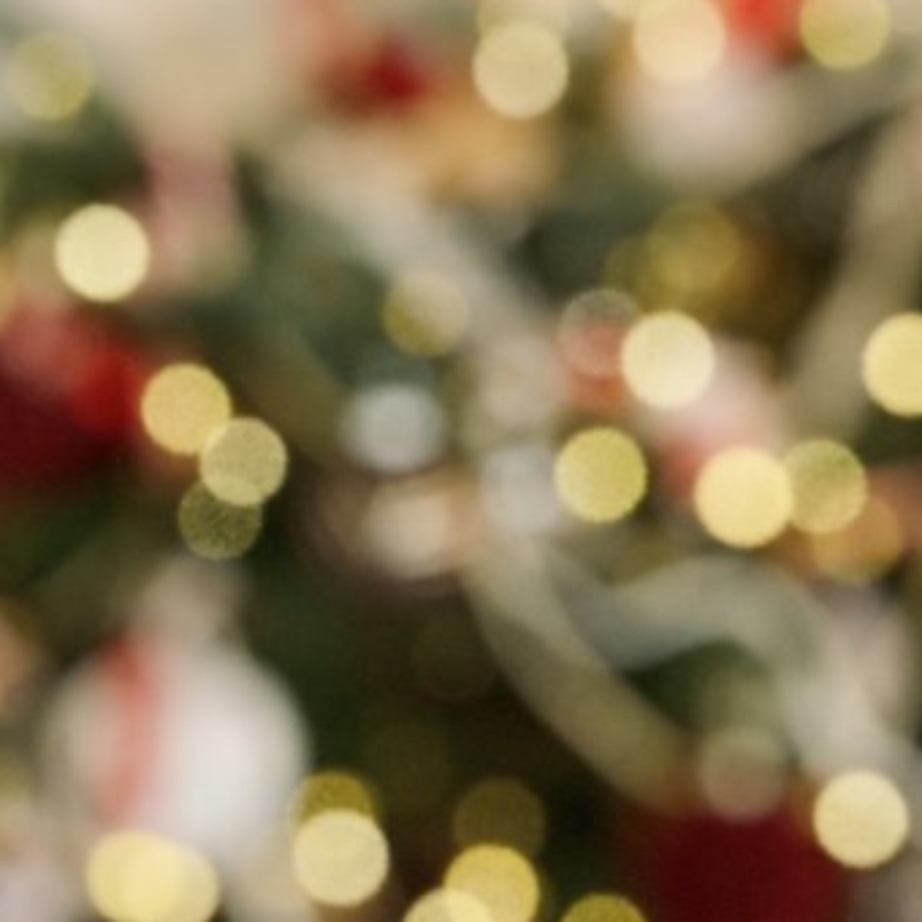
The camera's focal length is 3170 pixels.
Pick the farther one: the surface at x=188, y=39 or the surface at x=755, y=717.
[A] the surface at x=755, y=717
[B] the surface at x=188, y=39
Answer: B
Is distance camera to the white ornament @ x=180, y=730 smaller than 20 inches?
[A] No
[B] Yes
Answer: A
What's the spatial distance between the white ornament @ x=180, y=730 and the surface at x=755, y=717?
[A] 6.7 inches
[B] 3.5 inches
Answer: A
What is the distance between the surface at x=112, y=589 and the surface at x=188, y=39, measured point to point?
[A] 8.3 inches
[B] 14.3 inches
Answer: B
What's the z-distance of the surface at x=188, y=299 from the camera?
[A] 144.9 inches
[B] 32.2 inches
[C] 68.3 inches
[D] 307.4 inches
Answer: B
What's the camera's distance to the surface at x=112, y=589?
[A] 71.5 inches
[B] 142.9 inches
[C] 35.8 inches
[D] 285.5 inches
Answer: C
